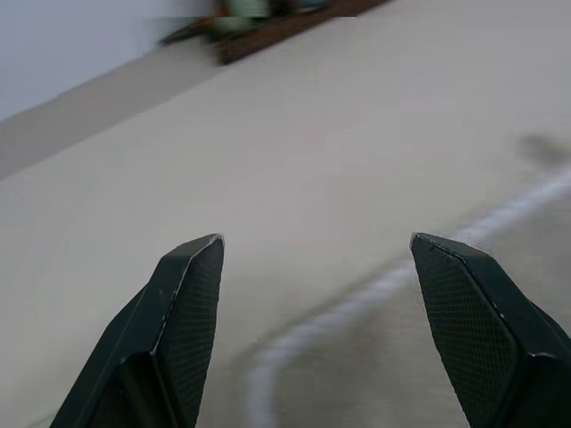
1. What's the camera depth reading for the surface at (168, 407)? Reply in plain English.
Roughly 6.1 cm from the viewpoint.
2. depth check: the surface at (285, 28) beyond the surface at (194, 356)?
yes
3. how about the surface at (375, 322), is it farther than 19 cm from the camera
no
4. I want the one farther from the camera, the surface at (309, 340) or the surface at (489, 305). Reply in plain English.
The farther one is the surface at (309, 340).
